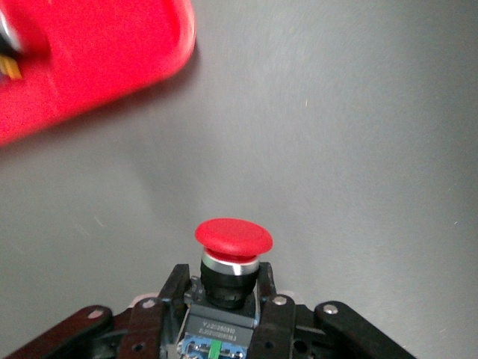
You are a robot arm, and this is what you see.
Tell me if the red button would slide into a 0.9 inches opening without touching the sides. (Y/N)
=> N.
